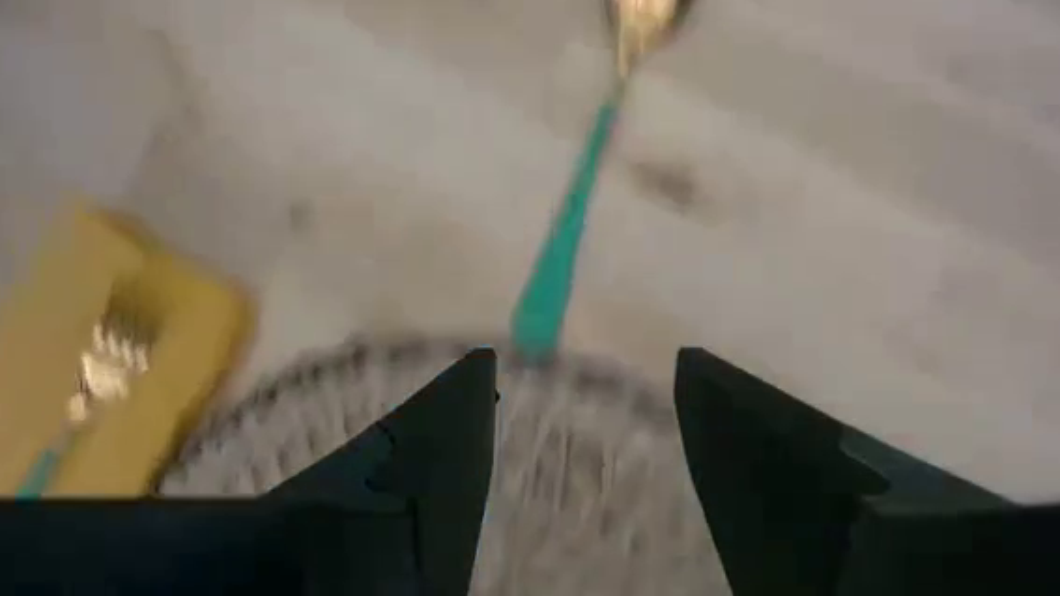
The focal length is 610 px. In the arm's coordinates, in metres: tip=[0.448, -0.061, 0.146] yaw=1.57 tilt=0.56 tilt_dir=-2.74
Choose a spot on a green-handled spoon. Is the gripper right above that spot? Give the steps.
Green-handled spoon: at (584, 197)
Spot straight below the gripper: (641, 366)
Error right in the picture ~ -0.022 m
Error up in the picture ~ 0.072 m
Picture right, in the arm's axes = (cos(yaw), sin(yaw)) = (cos(1.57), sin(1.57)) = (0.001, 1.000)
Picture up, in the arm's axes = (-sin(yaw), cos(yaw)) = (-1.000, 0.001)
Move = error right * picture right + error up * picture up = -0.022 * (0.001, 1.000) + 0.072 * (-1.000, 0.001) = (-0.072, -0.022) m
Target = tip + move = (0.448, -0.061) + (-0.072, -0.022) = (0.376, -0.083) m
Length of the move = sqrt((-0.072)**2 + (-0.022)**2) = 0.075 m
Lined up (within 0.02 m)? 0.075 >= 0.02, so no
